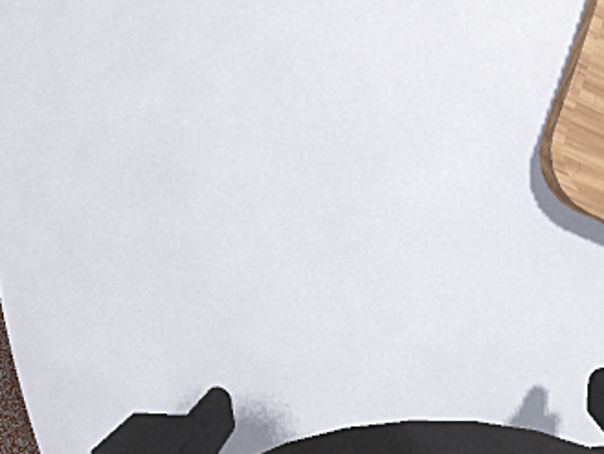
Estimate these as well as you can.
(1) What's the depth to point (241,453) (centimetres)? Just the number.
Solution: 18.2
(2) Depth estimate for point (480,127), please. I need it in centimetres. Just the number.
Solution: 15.9
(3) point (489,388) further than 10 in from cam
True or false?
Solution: false
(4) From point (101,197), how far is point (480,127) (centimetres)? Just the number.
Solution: 13.8
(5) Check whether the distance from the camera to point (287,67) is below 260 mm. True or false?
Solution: true
